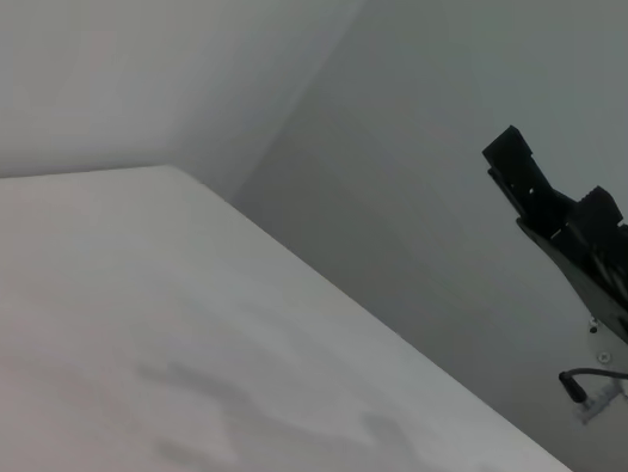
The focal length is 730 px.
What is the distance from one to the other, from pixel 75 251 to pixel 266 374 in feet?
0.545

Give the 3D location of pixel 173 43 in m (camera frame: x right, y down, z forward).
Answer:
(-0.115, -0.158, 0.602)

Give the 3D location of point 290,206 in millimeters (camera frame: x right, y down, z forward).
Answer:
(-31, -40, 969)

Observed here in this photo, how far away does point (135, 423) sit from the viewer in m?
0.414

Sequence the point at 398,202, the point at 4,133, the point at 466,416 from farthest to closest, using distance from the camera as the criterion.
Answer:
1. the point at 398,202
2. the point at 466,416
3. the point at 4,133

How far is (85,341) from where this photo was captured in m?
0.449

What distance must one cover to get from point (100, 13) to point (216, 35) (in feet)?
0.519

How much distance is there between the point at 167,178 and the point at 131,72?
175 mm

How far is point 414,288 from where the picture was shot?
97.1cm

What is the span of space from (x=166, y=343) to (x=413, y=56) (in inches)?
21.33

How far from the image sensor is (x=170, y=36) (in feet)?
1.940

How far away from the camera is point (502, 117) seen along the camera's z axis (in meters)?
0.896

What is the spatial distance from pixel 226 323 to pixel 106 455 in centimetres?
19.9

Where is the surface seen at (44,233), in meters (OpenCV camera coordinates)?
(-0.191, -0.002, 0.520)

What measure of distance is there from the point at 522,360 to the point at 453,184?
258mm

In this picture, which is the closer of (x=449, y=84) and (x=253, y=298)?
(x=253, y=298)

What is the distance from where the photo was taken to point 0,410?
14.30 inches

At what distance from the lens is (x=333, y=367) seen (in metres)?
0.622

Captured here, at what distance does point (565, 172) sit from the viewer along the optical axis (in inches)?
35.46

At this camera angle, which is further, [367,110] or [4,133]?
[367,110]

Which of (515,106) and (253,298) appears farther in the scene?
(515,106)

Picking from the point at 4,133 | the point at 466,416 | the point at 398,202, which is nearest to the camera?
the point at 4,133

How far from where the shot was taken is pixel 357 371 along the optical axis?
64.3 centimetres
